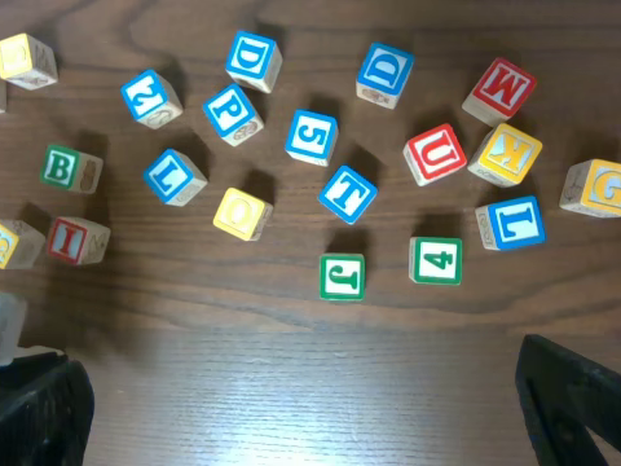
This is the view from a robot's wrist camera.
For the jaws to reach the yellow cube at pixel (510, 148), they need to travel 14 centimetres to the right, 1 centimetre up and 20 centimetres forward.
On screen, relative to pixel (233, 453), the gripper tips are higher.
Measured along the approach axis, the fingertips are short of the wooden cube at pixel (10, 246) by 22 centimetres.
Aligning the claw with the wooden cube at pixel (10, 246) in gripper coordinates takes 22 centimetres to the left and 8 centimetres down.
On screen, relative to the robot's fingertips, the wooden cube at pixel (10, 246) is higher.
